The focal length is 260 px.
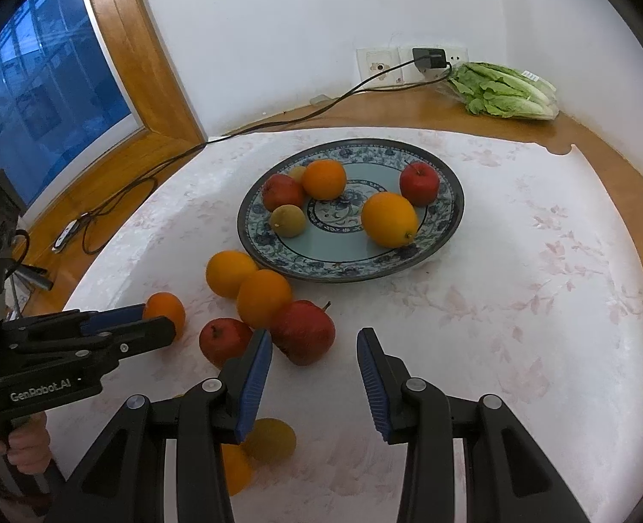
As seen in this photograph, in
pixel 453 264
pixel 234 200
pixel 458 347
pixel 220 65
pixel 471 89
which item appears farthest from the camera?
pixel 220 65

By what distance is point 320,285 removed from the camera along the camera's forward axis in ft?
0.546

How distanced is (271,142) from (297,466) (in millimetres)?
370

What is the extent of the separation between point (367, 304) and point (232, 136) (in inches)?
15.65

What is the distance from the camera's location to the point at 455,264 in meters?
0.153

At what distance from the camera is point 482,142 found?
0.796ft

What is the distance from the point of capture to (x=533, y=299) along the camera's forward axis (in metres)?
0.121

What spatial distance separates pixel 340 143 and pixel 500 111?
28.5 centimetres

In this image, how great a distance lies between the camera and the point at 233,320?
13.7 cm

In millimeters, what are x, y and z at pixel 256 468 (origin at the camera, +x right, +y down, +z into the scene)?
(-32, 104, 100)

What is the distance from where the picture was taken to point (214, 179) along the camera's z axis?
30.4 centimetres

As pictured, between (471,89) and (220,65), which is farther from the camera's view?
(220,65)

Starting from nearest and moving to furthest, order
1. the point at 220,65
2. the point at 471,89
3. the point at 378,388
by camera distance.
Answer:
the point at 378,388, the point at 471,89, the point at 220,65

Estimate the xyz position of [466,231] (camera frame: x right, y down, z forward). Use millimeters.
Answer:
(103, -22, 167)

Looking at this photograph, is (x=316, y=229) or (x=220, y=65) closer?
(x=316, y=229)

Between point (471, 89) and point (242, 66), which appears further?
point (242, 66)

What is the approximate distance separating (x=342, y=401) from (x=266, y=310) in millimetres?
62

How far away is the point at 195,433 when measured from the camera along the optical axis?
52mm

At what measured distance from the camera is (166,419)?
0.059 m

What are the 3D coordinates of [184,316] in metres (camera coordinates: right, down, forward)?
(-0.093, 0.037, 0.159)

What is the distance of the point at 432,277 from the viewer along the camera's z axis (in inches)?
5.96

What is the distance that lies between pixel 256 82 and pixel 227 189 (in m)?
0.279
